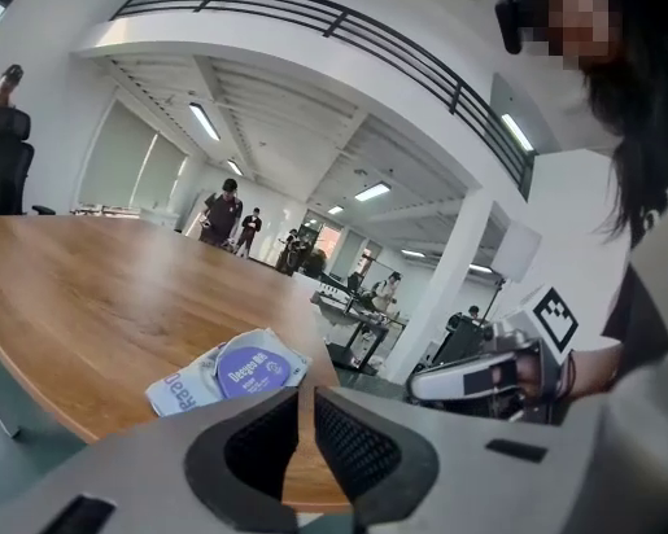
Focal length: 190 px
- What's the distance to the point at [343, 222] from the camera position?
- about 441 centimetres
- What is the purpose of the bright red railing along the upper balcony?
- The railing is black, not red.
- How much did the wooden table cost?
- The photo cannot show its price.
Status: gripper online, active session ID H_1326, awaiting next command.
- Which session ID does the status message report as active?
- H_1326
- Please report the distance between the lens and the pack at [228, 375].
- about 18 centimetres
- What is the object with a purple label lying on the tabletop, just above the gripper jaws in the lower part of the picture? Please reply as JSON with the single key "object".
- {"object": "soft plastic pack"}
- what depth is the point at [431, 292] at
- about 202 centimetres
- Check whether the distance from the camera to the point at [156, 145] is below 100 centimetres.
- no
